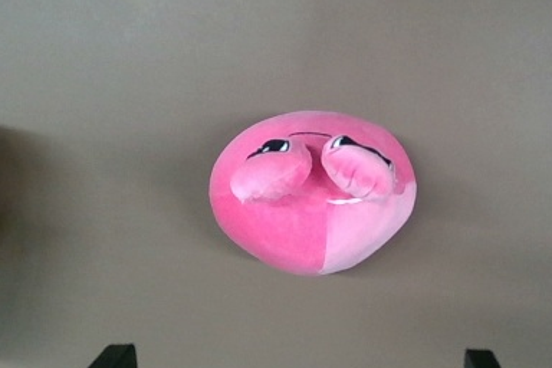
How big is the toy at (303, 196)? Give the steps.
True size ≈ 15.4 cm
Edge pixels: (248, 252), (374, 126)
Size in pixels = √((374 − 248)² + (252 − 126)²) = 178 px
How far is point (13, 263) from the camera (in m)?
0.59
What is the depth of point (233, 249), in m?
0.59
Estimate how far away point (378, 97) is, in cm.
56.4
